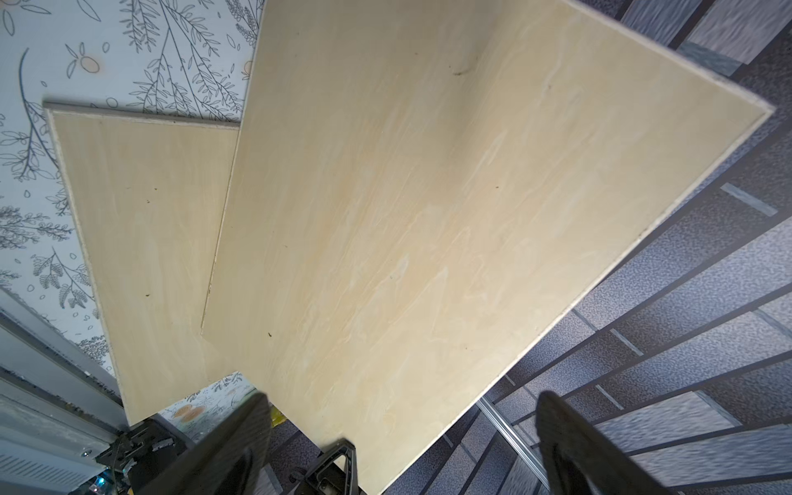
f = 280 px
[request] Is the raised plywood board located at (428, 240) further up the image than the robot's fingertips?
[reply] Yes.
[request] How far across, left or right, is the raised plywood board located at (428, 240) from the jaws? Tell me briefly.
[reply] From here, 2.1 centimeters to the right.
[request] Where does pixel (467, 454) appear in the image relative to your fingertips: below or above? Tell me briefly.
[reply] Pixel (467, 454) appears below the fingertips in the image.
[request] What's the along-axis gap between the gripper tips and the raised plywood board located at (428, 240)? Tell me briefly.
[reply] Around 12.0 centimeters forward.
